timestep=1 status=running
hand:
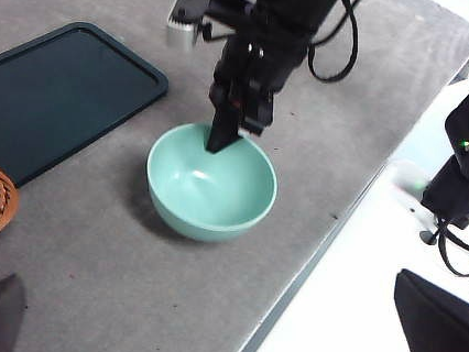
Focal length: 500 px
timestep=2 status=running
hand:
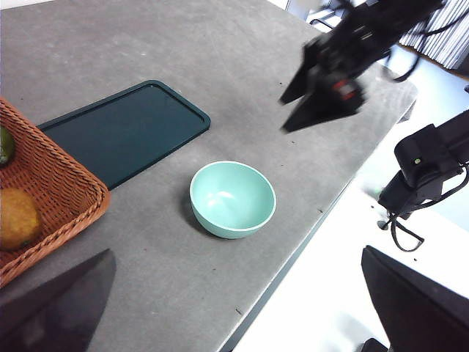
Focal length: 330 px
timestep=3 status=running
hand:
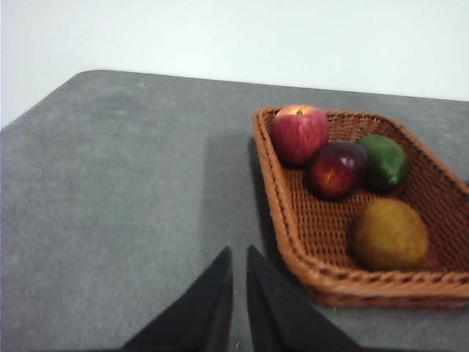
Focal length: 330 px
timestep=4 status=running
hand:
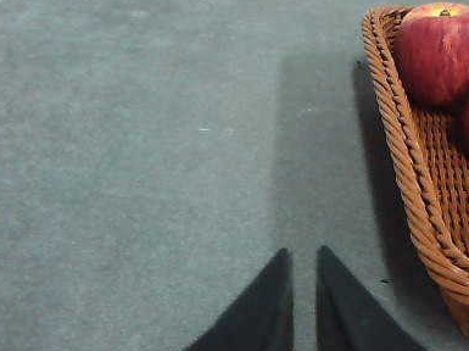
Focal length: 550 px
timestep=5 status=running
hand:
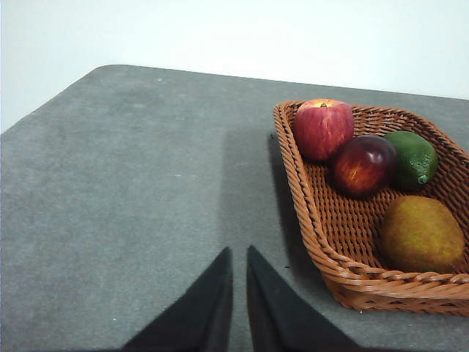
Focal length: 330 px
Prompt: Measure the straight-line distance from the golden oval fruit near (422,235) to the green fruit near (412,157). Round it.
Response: 12 cm

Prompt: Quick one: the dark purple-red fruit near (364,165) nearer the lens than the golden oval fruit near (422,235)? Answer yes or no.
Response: No

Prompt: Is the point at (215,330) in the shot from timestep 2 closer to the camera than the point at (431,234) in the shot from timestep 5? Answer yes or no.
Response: No

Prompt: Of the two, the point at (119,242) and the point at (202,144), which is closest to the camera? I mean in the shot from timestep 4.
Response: The point at (119,242)

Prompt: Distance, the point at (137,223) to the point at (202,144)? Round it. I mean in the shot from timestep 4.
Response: 8 cm

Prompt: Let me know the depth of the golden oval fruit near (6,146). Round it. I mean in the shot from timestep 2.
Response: 42 cm

